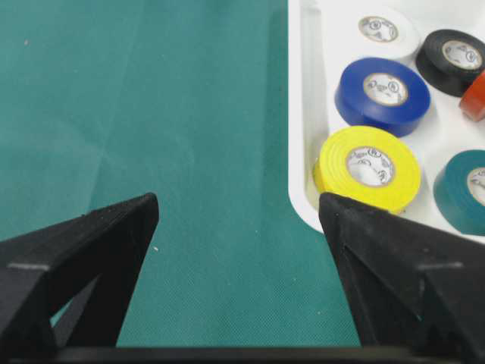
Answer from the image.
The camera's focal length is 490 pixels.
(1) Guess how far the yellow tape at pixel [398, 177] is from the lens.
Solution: about 34.9 centimetres
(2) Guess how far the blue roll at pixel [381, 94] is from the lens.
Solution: about 42.1 centimetres
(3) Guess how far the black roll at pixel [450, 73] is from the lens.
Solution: about 42.0 centimetres
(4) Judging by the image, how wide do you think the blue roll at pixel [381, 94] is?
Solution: about 7.2 centimetres
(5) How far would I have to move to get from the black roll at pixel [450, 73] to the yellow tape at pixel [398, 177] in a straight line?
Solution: about 13.3 centimetres
